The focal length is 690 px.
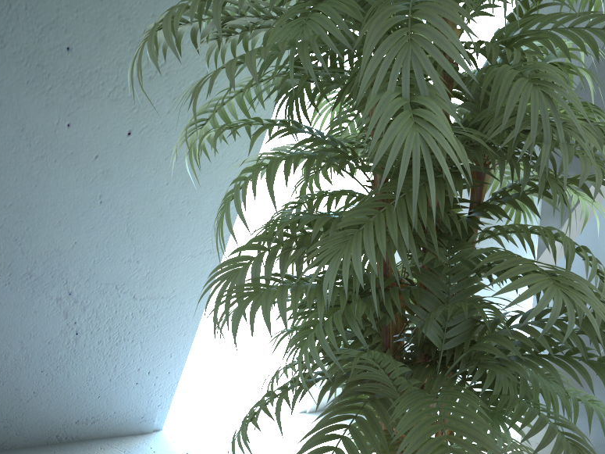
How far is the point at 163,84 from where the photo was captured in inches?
74.3

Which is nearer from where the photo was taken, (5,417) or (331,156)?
(331,156)

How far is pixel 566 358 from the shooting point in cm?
109

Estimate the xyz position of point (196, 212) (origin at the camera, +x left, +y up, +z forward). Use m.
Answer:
(0.34, 0.05, 2.24)

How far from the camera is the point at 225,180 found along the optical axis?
219 cm

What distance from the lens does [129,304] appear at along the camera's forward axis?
243 centimetres

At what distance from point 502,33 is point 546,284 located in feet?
1.92

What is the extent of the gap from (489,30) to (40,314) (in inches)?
68.2

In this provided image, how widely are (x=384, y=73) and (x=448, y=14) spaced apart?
4.6 inches

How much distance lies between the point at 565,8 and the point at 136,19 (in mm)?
1334

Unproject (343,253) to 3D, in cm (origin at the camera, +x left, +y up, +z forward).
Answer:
(-6, -4, 103)

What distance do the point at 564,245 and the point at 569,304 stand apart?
302 millimetres

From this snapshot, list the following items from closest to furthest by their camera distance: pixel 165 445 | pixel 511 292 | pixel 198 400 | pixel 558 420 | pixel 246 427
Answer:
pixel 558 420
pixel 246 427
pixel 511 292
pixel 165 445
pixel 198 400

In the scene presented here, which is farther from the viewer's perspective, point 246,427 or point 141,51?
point 246,427

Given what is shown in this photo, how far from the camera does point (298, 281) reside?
1.12 metres

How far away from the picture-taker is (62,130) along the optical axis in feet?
6.17

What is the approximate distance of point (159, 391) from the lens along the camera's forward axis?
112 inches

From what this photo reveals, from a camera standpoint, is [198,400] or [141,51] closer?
[141,51]

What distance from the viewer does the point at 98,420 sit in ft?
9.30

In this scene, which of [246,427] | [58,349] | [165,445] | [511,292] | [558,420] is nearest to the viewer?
[558,420]

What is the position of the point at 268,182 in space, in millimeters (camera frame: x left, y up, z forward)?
(55, 73, 1145)

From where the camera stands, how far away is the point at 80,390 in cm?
266

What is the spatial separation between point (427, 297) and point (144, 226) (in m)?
1.25
